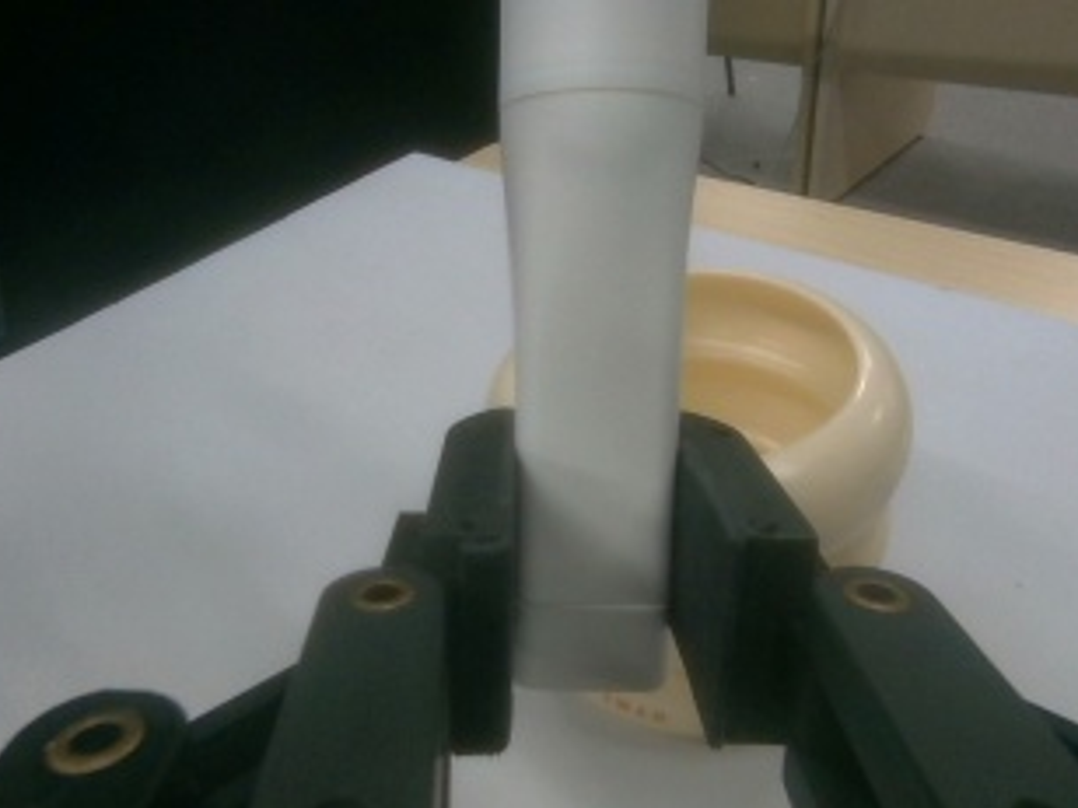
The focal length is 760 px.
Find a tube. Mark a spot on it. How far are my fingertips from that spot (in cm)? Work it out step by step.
Where the fingertips would meet: at (579, 478), depth ≈ 11.2 cm
Tube: at (603, 334), depth ≈ 8.5 cm
Ahead = object depth - fingertip depth = 8.5 - 11.2 = -2.7 cm
Right of the fingertips ≈ 0.0 cm
Down from the fingertips ≈ -1.8 cm
Straight-line distance = sqrt(ahead^2 + right^2 + down^2) = sqrt((-2.7)^2 + 0.0^2 + (-1.8)^2) = 3.2 cm
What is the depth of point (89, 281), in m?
0.631
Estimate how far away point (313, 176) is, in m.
0.779
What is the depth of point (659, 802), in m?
0.200
